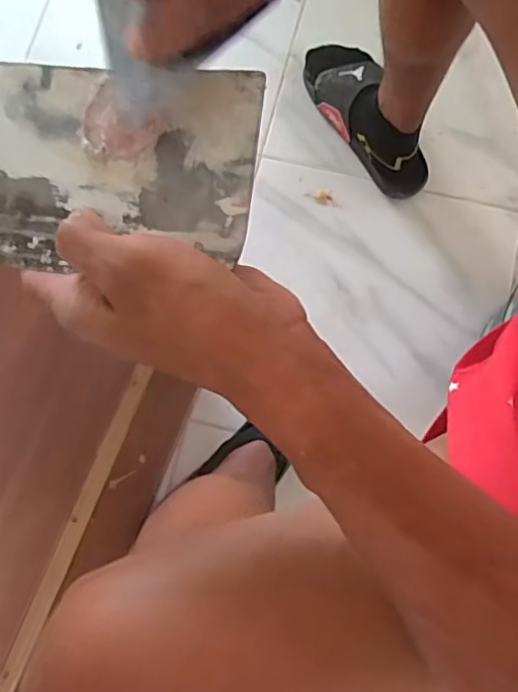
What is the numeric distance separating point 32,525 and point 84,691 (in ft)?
1.537

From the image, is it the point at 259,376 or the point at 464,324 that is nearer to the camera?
the point at 259,376

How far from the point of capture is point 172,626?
0.894 ft

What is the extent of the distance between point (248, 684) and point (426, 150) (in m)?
0.741

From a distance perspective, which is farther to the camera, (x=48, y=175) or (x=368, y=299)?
(x=368, y=299)

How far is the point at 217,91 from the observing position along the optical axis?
24.4cm

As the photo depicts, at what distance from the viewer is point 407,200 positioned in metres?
0.812

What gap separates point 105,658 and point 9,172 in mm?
222

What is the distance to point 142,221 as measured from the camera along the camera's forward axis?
26.1 centimetres

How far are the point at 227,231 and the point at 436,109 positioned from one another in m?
0.700

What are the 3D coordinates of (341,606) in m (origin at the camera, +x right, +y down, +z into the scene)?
(0.039, 0.118, 0.271)

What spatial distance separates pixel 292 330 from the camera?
0.799ft

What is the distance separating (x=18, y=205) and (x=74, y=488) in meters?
0.532

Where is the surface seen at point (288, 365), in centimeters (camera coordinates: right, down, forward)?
(1.2, 0.7, 22.9)

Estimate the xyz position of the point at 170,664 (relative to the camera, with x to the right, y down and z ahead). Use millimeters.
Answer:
(-37, 137, 269)

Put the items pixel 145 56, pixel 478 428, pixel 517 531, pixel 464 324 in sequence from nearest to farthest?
pixel 145 56, pixel 517 531, pixel 478 428, pixel 464 324

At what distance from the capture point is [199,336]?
0.730 feet

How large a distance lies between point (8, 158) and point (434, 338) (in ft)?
2.059

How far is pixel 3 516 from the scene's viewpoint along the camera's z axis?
664mm

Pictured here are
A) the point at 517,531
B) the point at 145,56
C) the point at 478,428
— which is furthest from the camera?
the point at 478,428

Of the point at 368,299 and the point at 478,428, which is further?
the point at 368,299

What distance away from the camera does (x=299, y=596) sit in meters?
0.274

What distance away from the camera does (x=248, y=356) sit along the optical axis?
225mm
